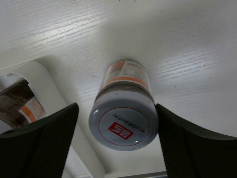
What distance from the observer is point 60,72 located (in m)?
0.21

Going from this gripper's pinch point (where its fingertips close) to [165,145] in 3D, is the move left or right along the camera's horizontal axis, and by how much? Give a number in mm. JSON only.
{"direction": "right", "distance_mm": 40}

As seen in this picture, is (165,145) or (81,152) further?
(81,152)

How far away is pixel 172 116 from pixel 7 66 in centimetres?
22.9

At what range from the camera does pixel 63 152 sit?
0.11 metres

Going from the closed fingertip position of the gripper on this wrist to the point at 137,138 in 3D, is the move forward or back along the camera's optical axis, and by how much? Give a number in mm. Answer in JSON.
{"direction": "back", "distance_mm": 27}

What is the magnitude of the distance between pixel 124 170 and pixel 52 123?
26.3 cm

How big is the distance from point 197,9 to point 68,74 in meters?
0.18

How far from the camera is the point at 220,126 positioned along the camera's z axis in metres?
0.24

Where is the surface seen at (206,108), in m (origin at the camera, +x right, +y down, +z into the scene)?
(0.130, 0.031, 0.222)

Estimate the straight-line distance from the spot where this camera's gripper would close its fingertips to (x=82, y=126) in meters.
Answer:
0.13

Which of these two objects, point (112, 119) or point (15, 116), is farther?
point (15, 116)

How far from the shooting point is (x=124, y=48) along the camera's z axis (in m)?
0.19

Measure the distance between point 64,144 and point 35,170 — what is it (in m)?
0.04

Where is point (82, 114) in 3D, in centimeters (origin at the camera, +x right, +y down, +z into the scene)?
(-6.6, 4.4, 24.0)

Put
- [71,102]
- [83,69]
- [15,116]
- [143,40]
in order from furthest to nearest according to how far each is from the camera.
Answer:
1. [71,102]
2. [83,69]
3. [143,40]
4. [15,116]

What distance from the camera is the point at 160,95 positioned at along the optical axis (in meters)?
0.22

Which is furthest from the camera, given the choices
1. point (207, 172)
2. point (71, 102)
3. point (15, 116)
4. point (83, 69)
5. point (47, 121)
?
point (71, 102)

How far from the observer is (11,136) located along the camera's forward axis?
6.6cm

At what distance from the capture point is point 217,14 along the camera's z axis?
162 mm

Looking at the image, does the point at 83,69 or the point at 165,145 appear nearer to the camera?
the point at 165,145

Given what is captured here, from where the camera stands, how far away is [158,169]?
300 millimetres

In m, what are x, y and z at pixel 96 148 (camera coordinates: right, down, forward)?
(-0.048, 0.117, 0.277)

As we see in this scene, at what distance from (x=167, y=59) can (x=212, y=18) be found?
0.217ft

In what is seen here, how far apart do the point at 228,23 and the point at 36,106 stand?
24.6 centimetres

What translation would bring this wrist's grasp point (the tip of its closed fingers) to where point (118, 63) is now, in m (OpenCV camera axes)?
(0.002, -0.049, 0.030)

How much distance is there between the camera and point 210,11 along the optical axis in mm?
161
